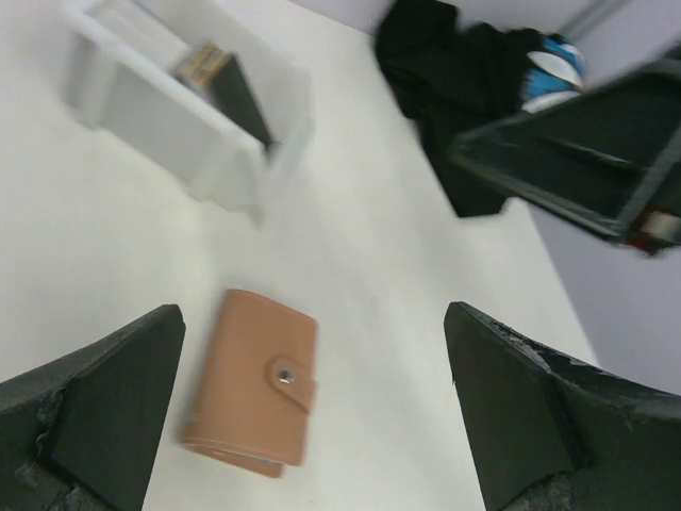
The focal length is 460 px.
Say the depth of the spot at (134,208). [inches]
12.4 inches from the camera.
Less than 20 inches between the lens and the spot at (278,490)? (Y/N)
Y
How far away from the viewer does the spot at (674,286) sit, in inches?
The depth is 23.9 inches.
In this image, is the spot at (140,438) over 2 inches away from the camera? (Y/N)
Y
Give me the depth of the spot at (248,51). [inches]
Approximately 14.5 inches.
